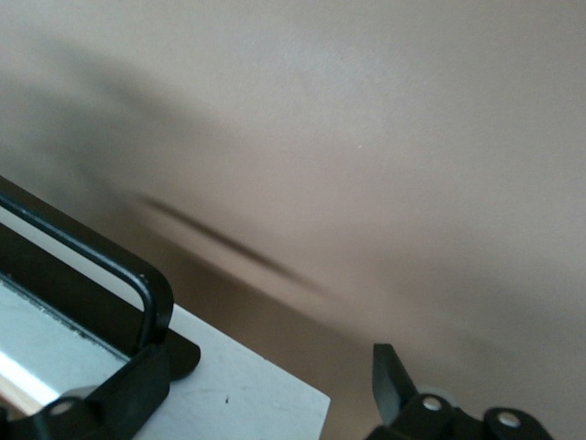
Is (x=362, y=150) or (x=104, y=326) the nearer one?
(x=104, y=326)

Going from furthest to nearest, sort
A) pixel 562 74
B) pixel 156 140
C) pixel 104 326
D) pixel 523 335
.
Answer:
pixel 156 140 > pixel 523 335 > pixel 562 74 > pixel 104 326

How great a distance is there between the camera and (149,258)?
0.33 m

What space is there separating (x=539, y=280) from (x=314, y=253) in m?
0.16

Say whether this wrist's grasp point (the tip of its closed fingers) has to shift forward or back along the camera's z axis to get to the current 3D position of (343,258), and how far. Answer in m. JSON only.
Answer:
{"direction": "forward", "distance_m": 0.117}

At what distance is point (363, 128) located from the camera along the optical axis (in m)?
0.26

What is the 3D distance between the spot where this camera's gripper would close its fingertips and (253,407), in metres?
0.03

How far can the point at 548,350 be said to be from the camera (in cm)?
24.9

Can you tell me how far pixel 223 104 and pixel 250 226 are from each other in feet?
0.34

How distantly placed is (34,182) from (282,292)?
28.1cm

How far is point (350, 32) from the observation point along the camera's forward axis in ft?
0.83

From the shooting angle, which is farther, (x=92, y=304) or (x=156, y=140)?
(x=156, y=140)

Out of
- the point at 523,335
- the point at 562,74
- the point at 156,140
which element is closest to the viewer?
the point at 562,74

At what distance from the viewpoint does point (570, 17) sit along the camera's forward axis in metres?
0.22

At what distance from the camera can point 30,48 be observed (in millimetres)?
335

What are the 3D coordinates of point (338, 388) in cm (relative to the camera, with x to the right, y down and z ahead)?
(3.6, 14.1, 29.8)

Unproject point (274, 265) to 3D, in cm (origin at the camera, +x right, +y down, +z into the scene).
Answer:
(-1.8, 3.7, 29.8)

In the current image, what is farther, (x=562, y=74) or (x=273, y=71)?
(x=273, y=71)

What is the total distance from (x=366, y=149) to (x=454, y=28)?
0.10 m

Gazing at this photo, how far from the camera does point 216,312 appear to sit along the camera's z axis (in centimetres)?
32.1

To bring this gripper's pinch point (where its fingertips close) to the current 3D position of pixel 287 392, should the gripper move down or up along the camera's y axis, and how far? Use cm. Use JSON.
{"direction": "down", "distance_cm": 2.5}

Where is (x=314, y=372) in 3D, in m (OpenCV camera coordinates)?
(0.016, 0.129, 0.302)

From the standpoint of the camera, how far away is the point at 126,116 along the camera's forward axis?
0.32m

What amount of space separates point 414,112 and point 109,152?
26.9cm

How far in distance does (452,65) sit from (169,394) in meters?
0.26

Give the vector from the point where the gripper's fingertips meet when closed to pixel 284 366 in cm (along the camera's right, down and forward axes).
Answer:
(0.1, 6.7, 14.5)

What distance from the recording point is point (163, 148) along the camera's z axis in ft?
1.02
